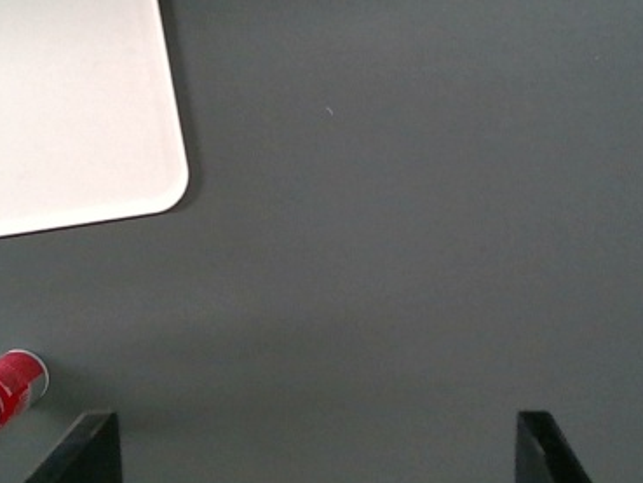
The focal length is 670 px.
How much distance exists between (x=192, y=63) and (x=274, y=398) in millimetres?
311

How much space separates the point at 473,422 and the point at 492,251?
0.16m

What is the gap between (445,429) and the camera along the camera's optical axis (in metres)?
0.62

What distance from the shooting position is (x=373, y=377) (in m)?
0.62

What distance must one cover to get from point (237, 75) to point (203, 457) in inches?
13.94

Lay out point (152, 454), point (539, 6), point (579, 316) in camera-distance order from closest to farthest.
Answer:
point (539, 6)
point (579, 316)
point (152, 454)

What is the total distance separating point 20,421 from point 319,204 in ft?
1.15

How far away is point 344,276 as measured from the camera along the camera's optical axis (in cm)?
60.6

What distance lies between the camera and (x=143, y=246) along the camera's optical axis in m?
0.61

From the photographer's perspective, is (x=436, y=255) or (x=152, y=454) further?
(x=152, y=454)

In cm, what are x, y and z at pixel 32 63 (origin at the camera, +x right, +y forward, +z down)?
(-25.4, 59.1, -15.7)

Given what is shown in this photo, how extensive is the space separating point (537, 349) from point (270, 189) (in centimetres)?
28.0

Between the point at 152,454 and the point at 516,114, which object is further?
the point at 152,454

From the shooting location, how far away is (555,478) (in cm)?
11.1

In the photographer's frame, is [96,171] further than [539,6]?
Yes

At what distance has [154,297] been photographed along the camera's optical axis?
0.62 m

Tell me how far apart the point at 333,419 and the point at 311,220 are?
0.611 feet

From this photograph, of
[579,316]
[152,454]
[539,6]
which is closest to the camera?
[539,6]

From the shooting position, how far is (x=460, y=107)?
0.57 metres

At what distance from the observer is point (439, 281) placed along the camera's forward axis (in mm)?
600

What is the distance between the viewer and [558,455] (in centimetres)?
11.9

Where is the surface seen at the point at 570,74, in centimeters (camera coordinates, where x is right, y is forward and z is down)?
(21.4, 55.8, -14.4)

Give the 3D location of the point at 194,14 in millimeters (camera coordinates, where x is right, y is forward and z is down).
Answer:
(-110, 572, -196)
